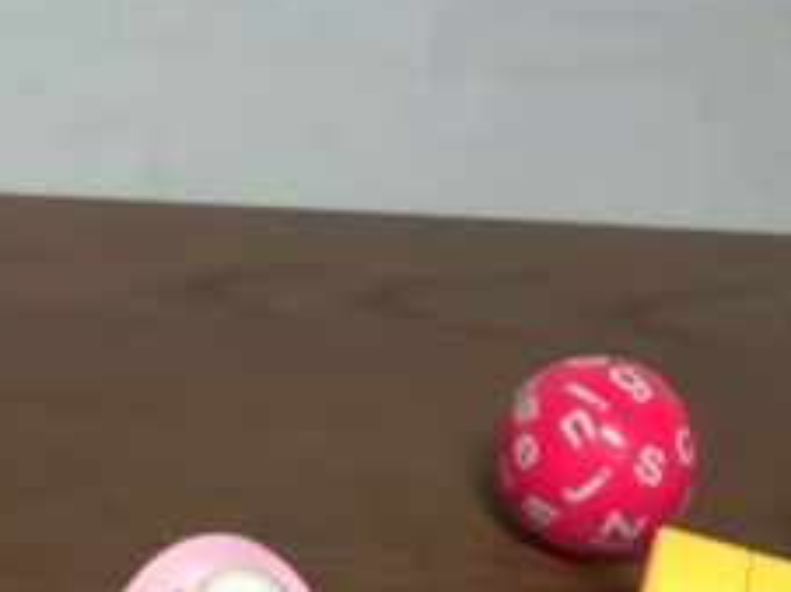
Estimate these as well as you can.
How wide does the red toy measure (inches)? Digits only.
2.3
